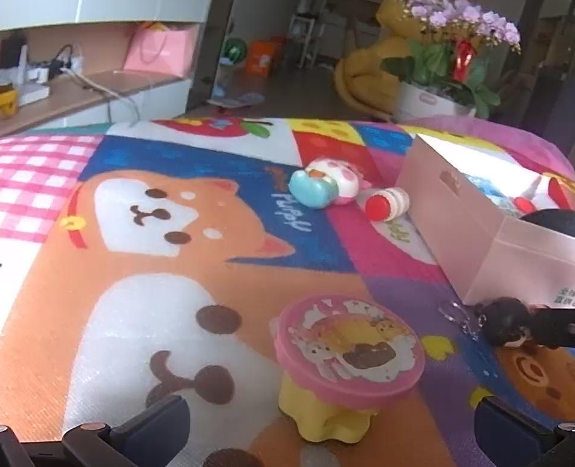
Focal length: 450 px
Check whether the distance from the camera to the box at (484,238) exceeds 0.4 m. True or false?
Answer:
False
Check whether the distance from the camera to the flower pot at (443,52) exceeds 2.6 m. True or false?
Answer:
False
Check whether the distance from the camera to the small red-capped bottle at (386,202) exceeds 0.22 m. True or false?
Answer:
True
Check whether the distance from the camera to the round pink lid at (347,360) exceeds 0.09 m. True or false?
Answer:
True
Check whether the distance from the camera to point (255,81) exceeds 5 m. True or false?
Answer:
False
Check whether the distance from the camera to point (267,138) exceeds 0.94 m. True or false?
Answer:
False
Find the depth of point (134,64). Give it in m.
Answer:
~2.07 m
